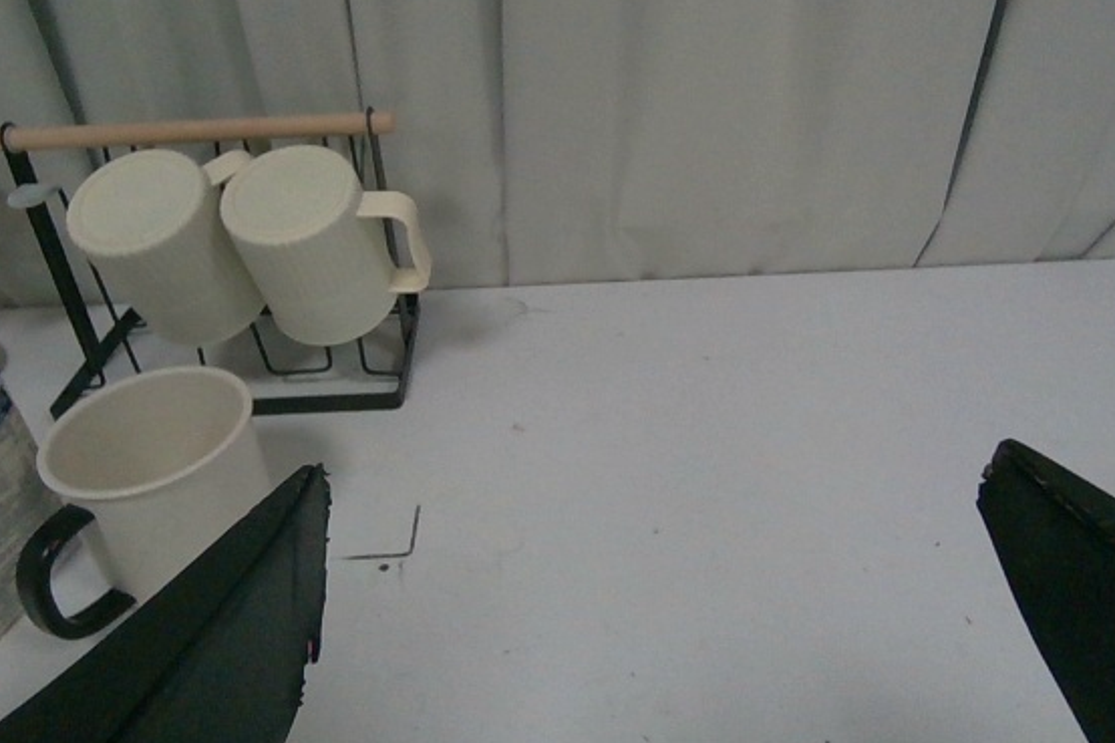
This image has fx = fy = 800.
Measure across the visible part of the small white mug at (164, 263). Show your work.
True size: about 11.7 cm
Edge pixels: (155, 149), (171, 341)
Apparent size = sqrt((171 - 155)^2 + (341 - 149)^2) = 193 px
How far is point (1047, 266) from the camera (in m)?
0.674
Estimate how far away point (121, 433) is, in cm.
40.7
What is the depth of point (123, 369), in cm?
55.1
